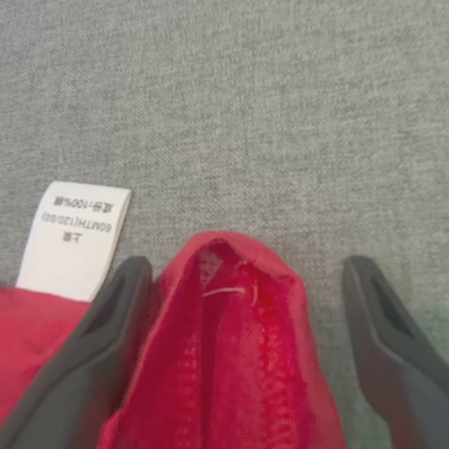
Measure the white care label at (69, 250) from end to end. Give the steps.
Real size: about 3.0 cm
Opposite edges: (57, 295), (89, 183)
Apparent size = sqrt((89 - 57)^2 + (295 - 183)^2) = 116 px
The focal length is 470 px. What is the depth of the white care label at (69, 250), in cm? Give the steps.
Depth = focal length * real size / apparent size = 470 * 3.0 / 116 = 12.2 cm
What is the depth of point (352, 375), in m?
0.096
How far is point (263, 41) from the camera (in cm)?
12.4
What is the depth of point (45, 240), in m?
0.124
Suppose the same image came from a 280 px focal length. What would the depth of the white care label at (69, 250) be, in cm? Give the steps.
Depth = focal length * real size / apparent size = 280 * 3.0 / 116 = 7.2 cm
